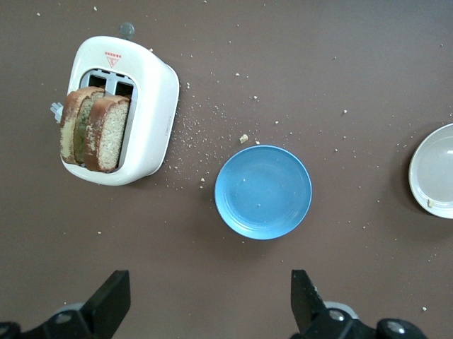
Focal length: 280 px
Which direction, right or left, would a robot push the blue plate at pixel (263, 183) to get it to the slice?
Left

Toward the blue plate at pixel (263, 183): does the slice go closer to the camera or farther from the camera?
Farther

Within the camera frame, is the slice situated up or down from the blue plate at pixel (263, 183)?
Up

